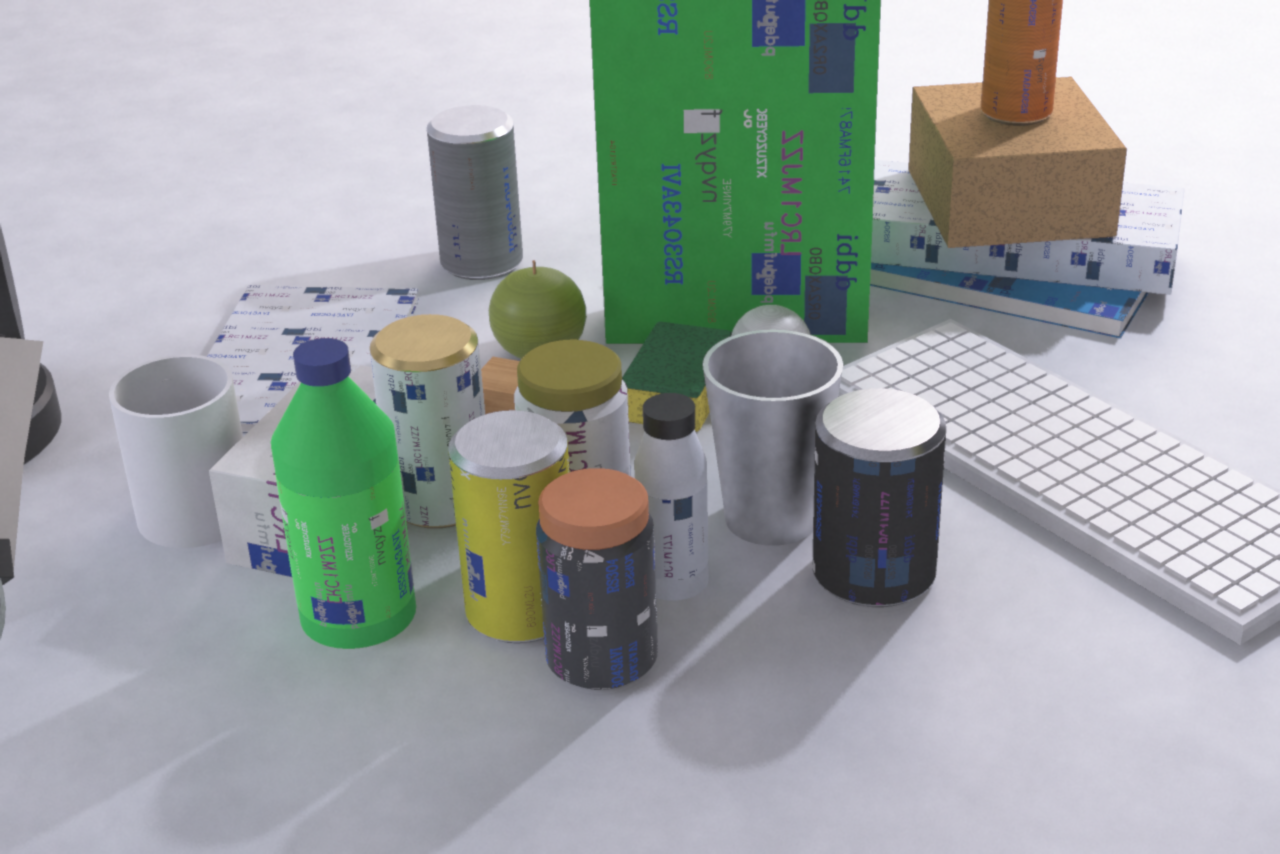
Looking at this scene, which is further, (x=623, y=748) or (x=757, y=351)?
(x=757, y=351)

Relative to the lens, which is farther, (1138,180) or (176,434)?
(1138,180)

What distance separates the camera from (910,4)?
192.9 centimetres

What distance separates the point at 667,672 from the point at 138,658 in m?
0.30

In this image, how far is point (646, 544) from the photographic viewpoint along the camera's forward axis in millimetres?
982

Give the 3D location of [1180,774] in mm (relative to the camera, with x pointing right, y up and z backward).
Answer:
(280, -180, -952)

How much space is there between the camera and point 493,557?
1.02 metres

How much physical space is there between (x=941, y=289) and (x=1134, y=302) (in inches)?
5.54

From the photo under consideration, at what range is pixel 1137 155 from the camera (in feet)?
5.23

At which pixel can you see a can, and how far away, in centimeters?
(503,517), 100.7 centimeters

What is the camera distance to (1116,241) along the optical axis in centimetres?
134.5

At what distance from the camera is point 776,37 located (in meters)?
1.22

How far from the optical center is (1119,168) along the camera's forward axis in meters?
1.32

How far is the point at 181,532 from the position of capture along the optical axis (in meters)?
1.14

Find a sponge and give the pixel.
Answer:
(671,367)

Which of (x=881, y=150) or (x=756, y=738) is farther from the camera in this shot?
(x=881, y=150)

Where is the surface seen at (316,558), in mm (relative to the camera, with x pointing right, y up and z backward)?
(-181, -73, -1028)

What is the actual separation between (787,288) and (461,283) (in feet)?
0.90

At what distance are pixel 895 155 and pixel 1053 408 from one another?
0.45m
